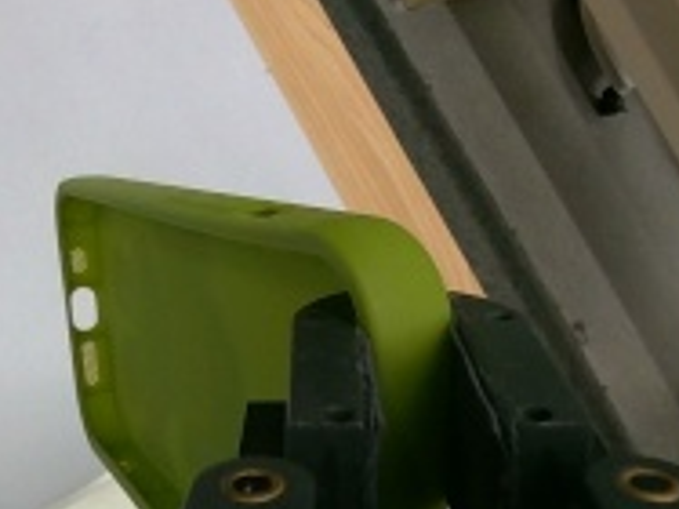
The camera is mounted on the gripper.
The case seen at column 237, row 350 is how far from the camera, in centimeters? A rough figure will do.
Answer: 17 cm
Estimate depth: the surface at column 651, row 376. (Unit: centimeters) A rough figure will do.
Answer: 166 cm
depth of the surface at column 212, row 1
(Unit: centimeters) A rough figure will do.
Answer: 49 cm
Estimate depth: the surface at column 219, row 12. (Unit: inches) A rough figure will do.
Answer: 19 in
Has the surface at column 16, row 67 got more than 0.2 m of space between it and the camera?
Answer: Yes
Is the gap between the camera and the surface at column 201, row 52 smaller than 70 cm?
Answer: Yes
